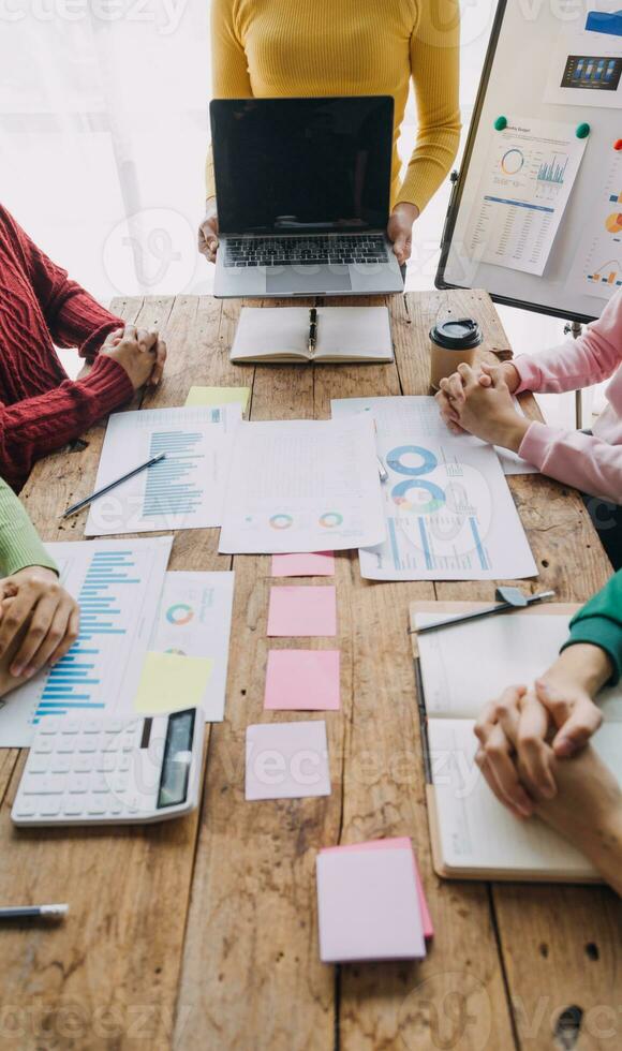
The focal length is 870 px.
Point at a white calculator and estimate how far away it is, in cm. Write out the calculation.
Pixel: (112, 770)
Opposite edges: (19, 787), (202, 753)
Size in pixels = √((202 − 19)² + (787 − 753)²) = 186 px
Real size ≈ 15.6 cm
Distance = focal length × real size / size in pixels = 870 × 15.6 / 186 = 73.0 cm
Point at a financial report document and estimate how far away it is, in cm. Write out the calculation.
Pixel: (439, 499)
Opposite edges: (376, 398), (488, 578)
Size in pixels = √((488 − 376)² + (578 − 398)²) = 212 px
Real size ≈ 23.5 cm
Distance = focal length × real size / size in pixels = 870 × 23.5 / 212 = 96.4 cm
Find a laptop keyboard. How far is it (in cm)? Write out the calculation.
Pixel: (306, 251)
Opposite edges: (226, 253), (385, 247)
Size in pixels = √((385 − 226)² + (253 − 247)²) = 159 px
Real size ≈ 23.7 cm
Distance = focal length × real size / size in pixels = 870 × 23.7 / 159 = 129.7 cm
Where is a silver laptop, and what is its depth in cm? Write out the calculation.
Pixel: (304, 196)
Opposite edges: (295, 100), (312, 295)
Size in pixels = √((312 − 295)² + (295 − 100)²) = 196 px
Real size ≈ 28.1 cm
Distance = focal length × real size / size in pixels = 870 × 28.1 / 196 = 124.7 cm
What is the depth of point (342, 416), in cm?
109.3
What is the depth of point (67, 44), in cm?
178.0
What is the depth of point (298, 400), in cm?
112.9
